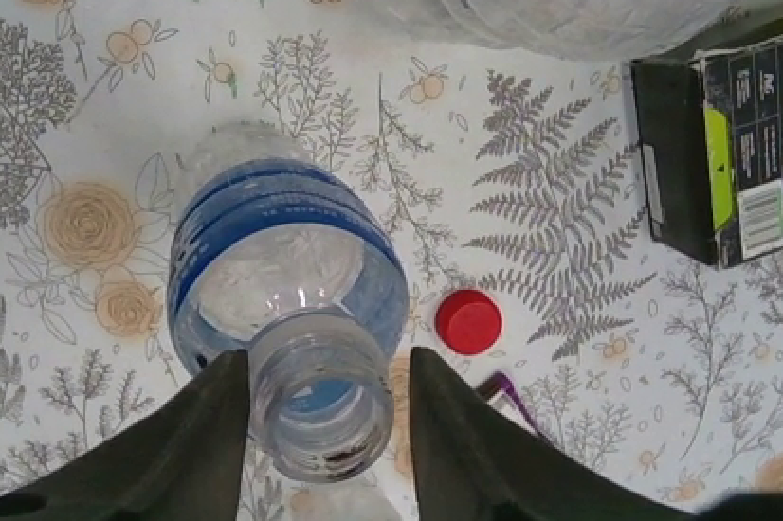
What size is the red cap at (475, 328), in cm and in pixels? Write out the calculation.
Physical span ≈ 3.3 cm
Endpoints: (446, 298), (492, 345)
Span in the image = √((492 − 446)² + (345 − 298)²) = 66 px
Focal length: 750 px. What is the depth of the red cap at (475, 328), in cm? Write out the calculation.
Depth = focal length × physical span / span in the image = 750 × 3.3 / 66 = 37.5 cm
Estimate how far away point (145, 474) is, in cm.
8.6
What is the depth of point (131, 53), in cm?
30.6
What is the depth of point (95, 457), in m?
0.092
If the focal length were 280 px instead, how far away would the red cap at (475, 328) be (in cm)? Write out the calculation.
Depth = focal length × physical span / span in the image = 280 × 3.3 / 66 = 14.0 cm
